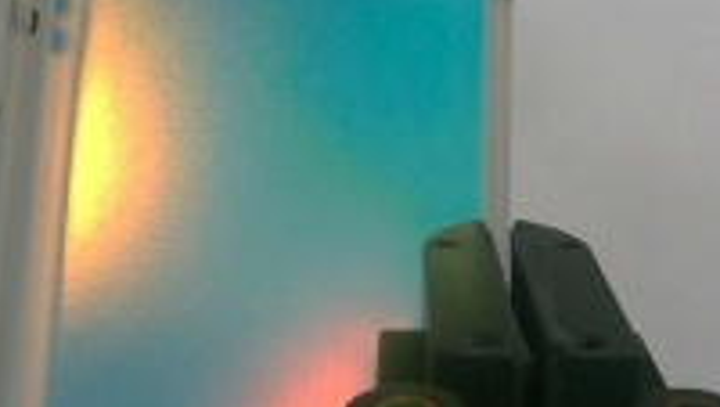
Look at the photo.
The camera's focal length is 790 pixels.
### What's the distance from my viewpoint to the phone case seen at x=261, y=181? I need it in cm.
about 10.2cm

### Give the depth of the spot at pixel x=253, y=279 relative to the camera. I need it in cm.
about 9.9cm

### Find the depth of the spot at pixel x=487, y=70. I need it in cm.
about 10.1cm

